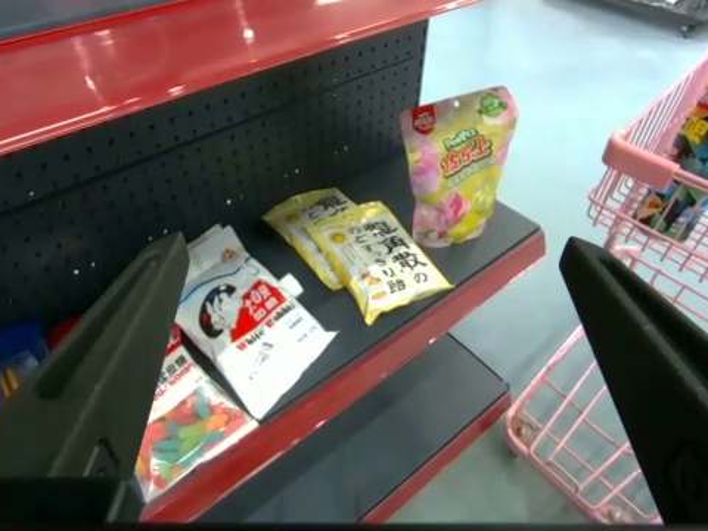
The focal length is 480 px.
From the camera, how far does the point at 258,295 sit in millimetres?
577

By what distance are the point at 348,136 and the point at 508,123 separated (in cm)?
24.7

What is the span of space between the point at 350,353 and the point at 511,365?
67.2 centimetres

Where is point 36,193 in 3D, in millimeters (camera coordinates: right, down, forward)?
(-349, -78, 518)

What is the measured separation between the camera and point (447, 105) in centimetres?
62.3

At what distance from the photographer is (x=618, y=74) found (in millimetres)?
2462

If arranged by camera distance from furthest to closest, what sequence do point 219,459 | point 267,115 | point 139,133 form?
point 267,115
point 139,133
point 219,459

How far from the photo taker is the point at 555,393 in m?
1.07

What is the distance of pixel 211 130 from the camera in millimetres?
615

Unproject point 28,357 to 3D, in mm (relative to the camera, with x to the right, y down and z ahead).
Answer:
(-368, 105, 530)

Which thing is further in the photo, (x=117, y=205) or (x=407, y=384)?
(x=407, y=384)

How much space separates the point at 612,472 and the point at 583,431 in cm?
9.3

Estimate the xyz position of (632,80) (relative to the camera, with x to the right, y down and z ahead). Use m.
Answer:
(1.377, -0.916, 2.421)

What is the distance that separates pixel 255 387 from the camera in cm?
52.4

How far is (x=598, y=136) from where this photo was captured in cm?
207.9

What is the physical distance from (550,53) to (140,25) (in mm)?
2797

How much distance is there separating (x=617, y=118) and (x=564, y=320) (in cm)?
140.2

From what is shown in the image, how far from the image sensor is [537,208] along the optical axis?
1.69 m

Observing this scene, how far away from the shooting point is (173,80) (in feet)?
0.75

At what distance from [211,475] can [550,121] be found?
211.2 cm

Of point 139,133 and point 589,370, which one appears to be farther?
point 589,370

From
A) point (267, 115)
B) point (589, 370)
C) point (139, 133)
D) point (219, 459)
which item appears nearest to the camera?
point (219, 459)

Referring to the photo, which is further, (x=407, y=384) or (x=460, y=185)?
(x=407, y=384)
